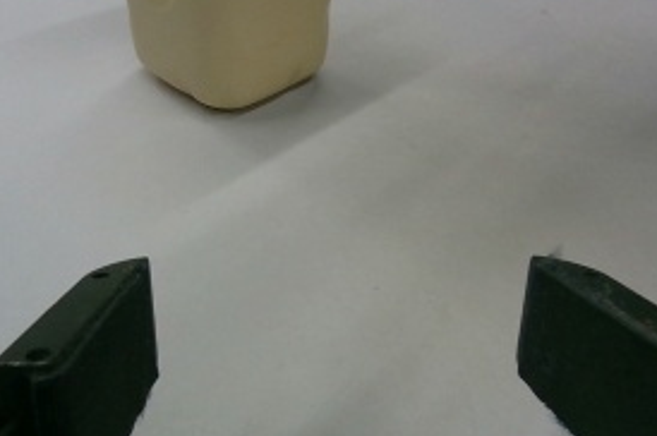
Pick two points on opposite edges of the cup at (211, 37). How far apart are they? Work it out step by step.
Physical size ≈ 9.8 cm
Edges: (133, 37), (327, 37)
Size in the image = 327 - 133 = 194 px
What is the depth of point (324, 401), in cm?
15.9
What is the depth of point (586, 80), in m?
0.31
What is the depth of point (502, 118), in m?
0.28
